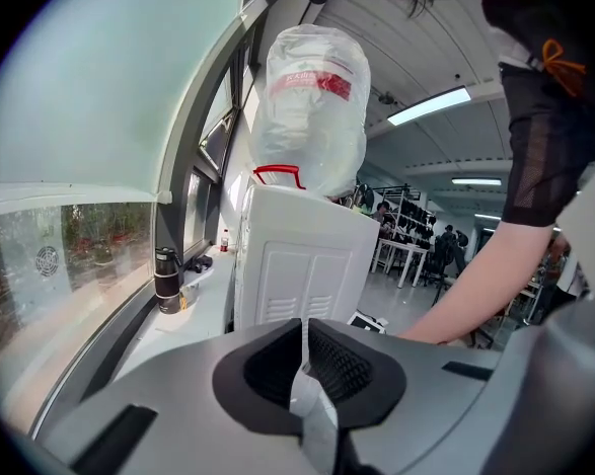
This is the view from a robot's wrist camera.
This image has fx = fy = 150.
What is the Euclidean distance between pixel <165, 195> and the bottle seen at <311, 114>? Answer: ~65.7 centimetres
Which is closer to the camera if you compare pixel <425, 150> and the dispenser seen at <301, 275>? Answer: the dispenser seen at <301, 275>
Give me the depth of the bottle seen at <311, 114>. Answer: ~24.4 centimetres
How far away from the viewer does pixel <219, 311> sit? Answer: ~56.3 centimetres
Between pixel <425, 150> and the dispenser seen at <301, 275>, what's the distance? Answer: ~399.3 centimetres
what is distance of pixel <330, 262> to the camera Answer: ~27.8 centimetres
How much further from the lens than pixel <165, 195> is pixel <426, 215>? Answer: ~295.8 centimetres
